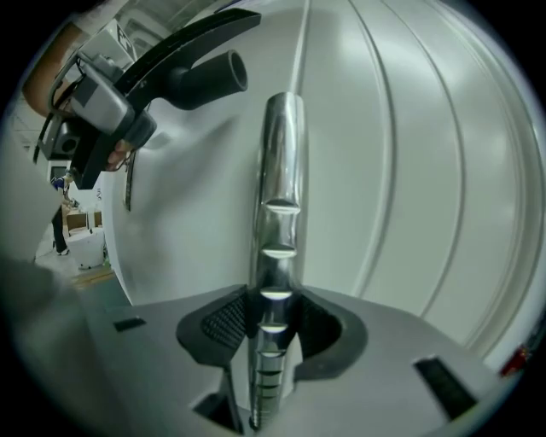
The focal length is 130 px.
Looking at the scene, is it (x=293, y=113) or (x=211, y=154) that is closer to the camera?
(x=293, y=113)

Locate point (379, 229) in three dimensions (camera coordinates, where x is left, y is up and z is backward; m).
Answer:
(-0.096, -0.010, -0.099)

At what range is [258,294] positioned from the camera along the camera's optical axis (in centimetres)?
7.4

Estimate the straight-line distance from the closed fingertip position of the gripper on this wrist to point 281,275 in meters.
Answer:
0.041

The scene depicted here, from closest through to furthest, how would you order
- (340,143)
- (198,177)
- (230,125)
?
1. (340,143)
2. (230,125)
3. (198,177)

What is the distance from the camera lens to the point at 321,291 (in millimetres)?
78

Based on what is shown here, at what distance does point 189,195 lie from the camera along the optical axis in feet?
0.484

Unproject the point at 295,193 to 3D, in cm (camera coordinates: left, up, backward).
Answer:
(-1.3, 1.5, -7.6)

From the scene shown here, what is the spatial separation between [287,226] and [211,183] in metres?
0.107

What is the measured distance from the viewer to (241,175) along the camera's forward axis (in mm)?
118

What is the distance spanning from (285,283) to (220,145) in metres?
0.146

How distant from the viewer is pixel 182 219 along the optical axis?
158 millimetres

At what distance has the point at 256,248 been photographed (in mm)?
78

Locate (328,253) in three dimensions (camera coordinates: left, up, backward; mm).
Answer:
(-45, -30, -102)

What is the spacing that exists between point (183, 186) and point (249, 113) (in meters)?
0.125

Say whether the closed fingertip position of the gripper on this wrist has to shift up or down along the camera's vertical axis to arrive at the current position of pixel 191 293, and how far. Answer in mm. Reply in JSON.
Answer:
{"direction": "down", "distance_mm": 64}

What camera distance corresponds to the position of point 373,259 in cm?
10.3

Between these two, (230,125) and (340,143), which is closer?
(340,143)

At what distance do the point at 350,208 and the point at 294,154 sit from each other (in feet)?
0.205

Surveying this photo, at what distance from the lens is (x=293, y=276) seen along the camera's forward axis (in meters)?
0.073

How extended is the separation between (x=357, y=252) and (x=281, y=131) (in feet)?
0.371

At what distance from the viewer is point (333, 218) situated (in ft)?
0.330

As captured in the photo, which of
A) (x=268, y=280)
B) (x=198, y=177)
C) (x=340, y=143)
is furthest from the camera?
(x=198, y=177)

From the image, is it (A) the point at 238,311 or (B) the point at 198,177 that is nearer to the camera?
(A) the point at 238,311

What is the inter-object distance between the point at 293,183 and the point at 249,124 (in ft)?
0.290

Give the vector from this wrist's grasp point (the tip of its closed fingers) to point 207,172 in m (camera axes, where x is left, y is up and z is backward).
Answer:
(0.070, 0.106, -0.027)

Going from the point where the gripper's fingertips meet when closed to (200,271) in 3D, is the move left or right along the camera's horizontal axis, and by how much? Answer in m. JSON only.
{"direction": "left", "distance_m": 0.092}
